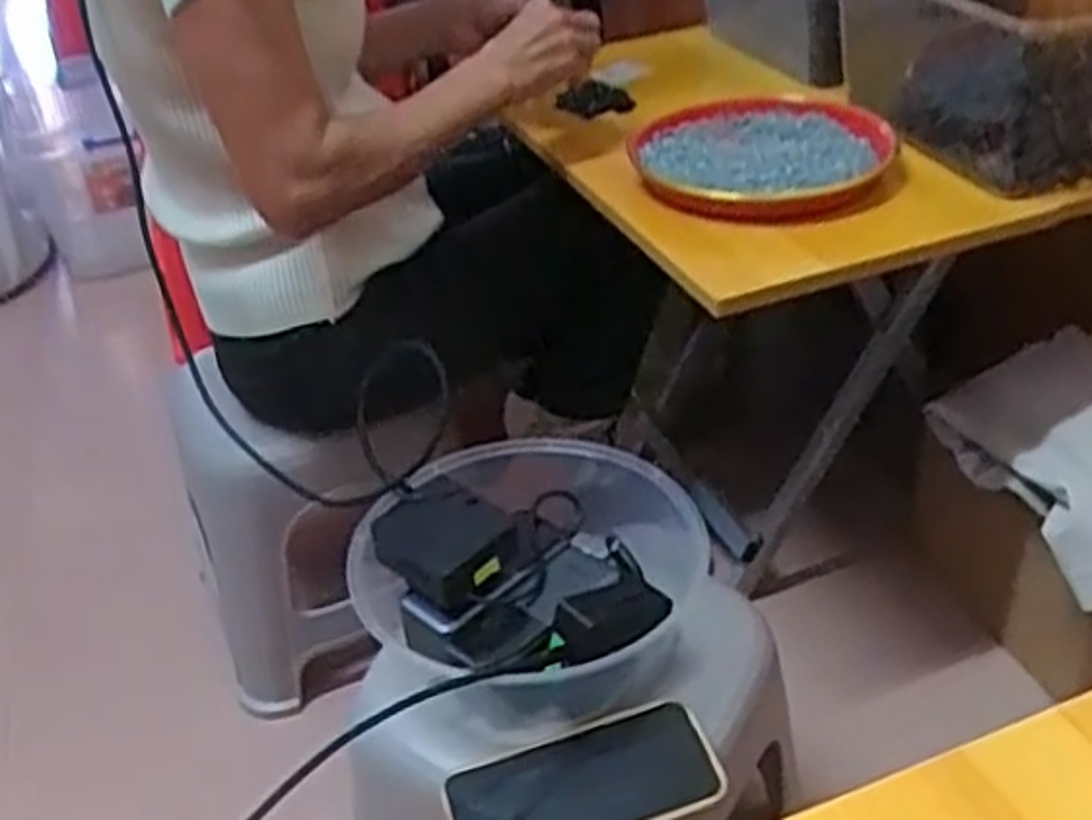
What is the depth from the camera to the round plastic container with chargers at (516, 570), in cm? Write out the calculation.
Edge pixels: (356, 614), (687, 495)
Physical size across the line of sight ≈ 24.4 cm
Size in pixels = √((687 − 356)² + (614 − 495)²) = 352 px
Focal length ≈ 1100 px
Distance from the camera = focal length × physical size / size in pixels = 1100 × 24.4 / 352 = 76.2 cm
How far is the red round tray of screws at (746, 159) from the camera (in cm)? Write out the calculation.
Edge pixels: (628, 156), (897, 156)
Physical size across the line of sight ≈ 23.2 cm
Size in pixels = 897 − 628 = 269 px
Distance from the camera = focal length × physical size / size in pixels = 1100 × 23.2 / 269 = 94.9 cm
